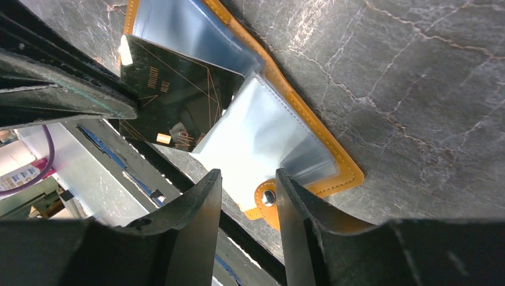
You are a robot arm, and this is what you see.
Measured directly from the gripper's fingertips, is the black credit card at (178, 98) more than 2.8 cm away?
A: No
B: Yes
-> B
Judging by the photo, is the sleeve at (262, 130) more to the left or more to the right than the black credit card at (178, 98)?
A: right
B: left
-> A
Picture the gripper moving 3 cm forward the way it points: would its fingertips end up past the sleeve at (262, 130)?
A: Yes
B: No
-> A
